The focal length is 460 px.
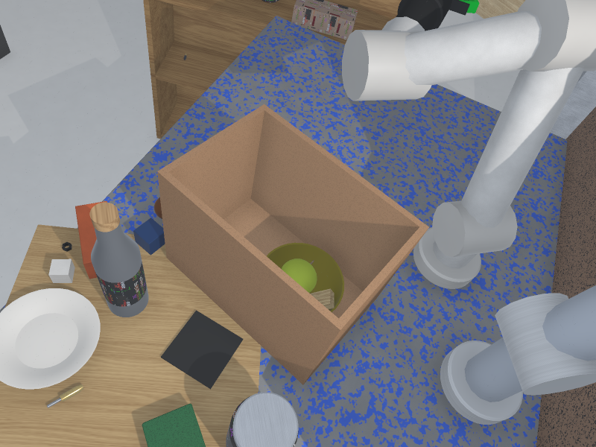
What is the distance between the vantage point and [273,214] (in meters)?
0.84

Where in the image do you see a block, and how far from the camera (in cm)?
(62, 270), 69.1 cm

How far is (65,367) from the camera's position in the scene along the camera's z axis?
63.1cm

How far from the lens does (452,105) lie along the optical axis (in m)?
1.14

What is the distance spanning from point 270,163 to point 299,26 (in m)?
0.62

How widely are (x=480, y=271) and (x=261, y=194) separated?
1.421 feet

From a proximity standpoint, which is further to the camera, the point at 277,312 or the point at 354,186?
the point at 354,186

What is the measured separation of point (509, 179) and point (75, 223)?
4.921 feet

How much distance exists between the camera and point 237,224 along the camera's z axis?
32.35 inches

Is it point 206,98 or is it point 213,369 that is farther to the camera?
point 206,98

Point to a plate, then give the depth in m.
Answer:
[46,337], 0.656 m

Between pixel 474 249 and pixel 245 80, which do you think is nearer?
pixel 474 249

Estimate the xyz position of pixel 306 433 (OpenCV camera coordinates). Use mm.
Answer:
(12, 297, 652)

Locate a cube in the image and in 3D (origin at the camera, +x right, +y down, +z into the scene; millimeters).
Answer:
[150,236], at (-236, 21, 739)

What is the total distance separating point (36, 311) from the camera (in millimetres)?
670

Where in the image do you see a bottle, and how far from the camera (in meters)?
[118, 263], 0.577 meters

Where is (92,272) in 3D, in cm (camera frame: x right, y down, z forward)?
(-31.3, 7.4, 70.6)

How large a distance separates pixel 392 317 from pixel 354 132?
433 millimetres

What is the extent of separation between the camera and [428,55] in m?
0.58

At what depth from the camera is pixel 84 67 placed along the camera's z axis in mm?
2127

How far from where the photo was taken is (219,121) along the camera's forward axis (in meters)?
0.96
